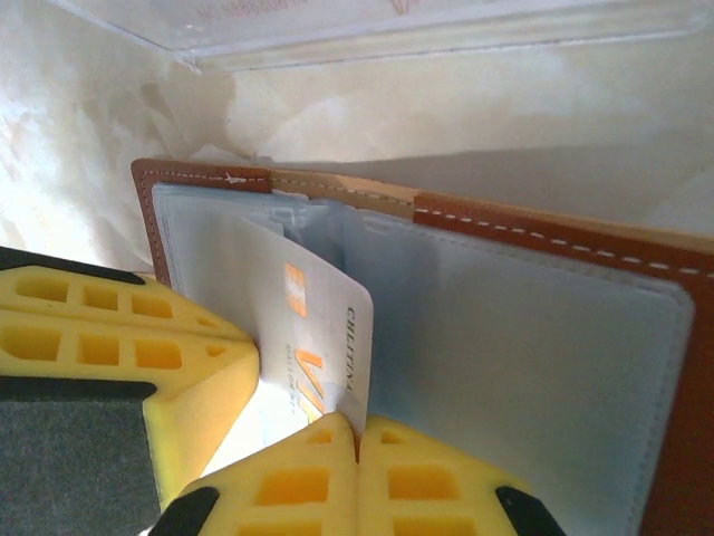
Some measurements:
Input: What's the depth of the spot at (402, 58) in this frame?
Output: 8.0 cm
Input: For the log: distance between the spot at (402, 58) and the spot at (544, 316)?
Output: 5.2 cm
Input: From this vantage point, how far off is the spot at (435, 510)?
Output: 5.8 cm
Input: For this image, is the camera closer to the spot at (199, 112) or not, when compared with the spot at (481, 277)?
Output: no
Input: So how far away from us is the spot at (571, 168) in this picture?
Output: 7.1 cm
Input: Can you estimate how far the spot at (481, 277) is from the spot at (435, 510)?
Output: 3.8 cm
